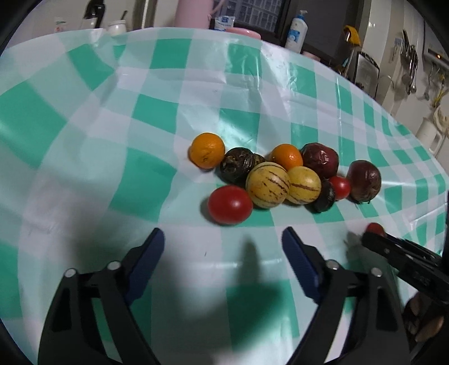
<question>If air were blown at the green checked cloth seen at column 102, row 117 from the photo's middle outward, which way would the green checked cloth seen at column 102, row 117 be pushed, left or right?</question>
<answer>left</answer>
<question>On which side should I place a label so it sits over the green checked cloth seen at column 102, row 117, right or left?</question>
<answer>left</answer>
